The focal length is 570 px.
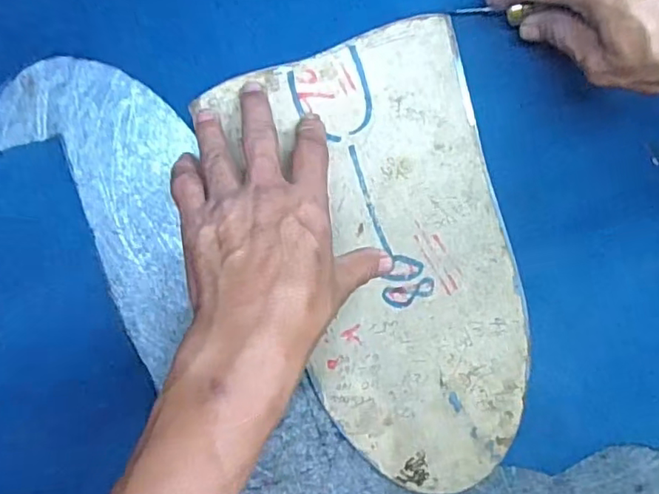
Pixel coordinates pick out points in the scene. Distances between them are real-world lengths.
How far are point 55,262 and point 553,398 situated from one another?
0.34 metres

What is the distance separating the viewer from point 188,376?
0.26 metres

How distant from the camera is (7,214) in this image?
1.203ft

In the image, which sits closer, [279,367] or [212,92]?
[279,367]

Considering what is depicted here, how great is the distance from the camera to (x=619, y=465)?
386mm

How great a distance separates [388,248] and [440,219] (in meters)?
0.04

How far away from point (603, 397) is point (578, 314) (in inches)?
2.45

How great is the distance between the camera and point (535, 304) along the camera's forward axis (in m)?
0.38

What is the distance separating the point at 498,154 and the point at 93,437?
31.5cm

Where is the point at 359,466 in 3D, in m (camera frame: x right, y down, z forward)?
(0.022, 0.150, 0.391)

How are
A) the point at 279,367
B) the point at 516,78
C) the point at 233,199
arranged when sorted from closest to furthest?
1. the point at 279,367
2. the point at 233,199
3. the point at 516,78

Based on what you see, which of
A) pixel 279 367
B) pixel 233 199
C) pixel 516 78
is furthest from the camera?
pixel 516 78

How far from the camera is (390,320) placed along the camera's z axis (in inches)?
14.82

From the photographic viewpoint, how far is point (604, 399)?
384 millimetres

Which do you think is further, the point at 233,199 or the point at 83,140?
the point at 83,140

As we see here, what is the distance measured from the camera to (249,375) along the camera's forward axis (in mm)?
254

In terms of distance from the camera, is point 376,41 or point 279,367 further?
point 376,41

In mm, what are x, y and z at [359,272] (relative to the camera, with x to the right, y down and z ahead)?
(19, 15, 338)

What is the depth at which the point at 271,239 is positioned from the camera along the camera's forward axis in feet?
0.94

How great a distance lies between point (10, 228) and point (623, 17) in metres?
0.36

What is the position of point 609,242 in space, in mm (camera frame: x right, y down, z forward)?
(193, -3, 378)

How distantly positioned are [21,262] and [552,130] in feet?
1.13

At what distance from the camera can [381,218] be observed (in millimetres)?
371
